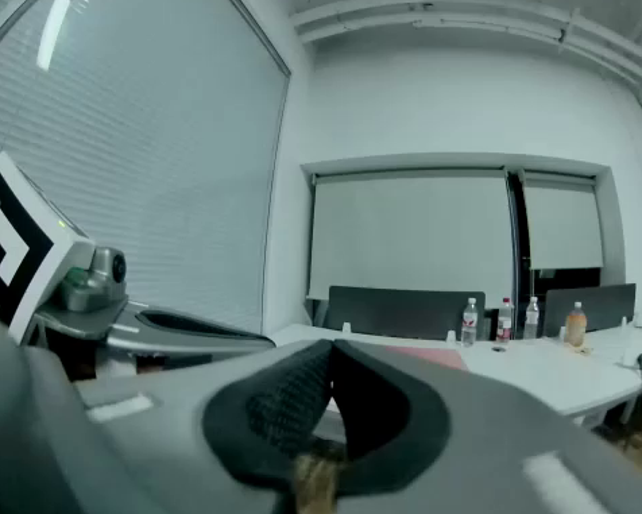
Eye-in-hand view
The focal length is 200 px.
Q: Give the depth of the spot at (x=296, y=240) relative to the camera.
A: That's 49.8 in.
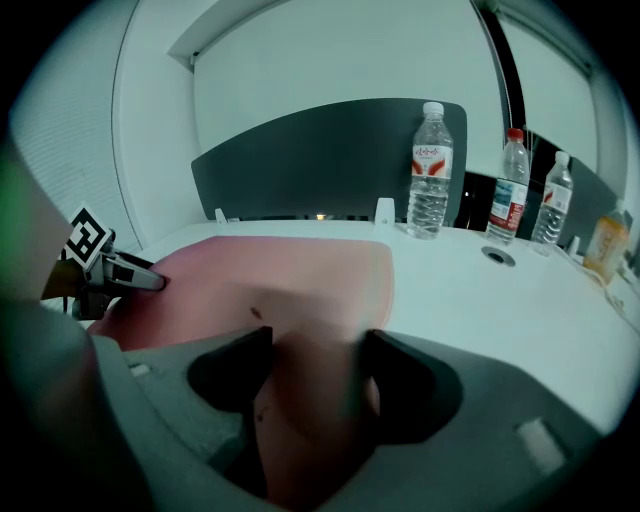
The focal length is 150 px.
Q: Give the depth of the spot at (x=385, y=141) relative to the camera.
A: That's 9.0 in.
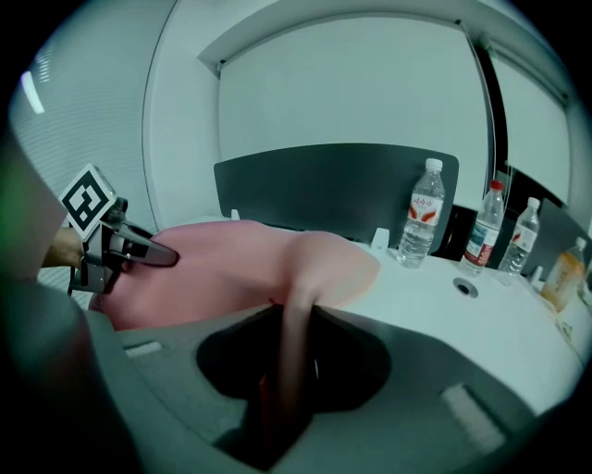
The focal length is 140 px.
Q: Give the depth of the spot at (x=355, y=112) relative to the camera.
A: That's 14.6 in.
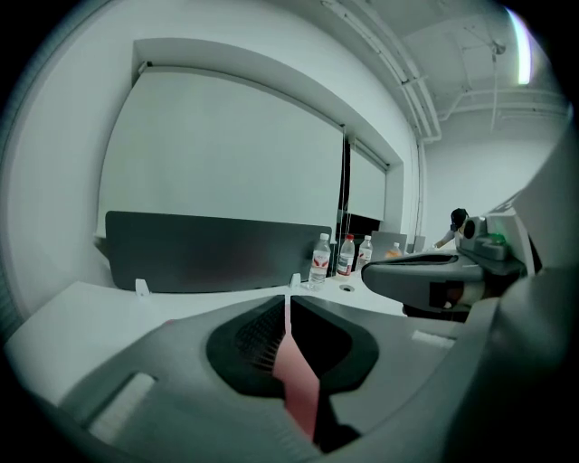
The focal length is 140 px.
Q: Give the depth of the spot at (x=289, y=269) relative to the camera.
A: That's 20.1 in.
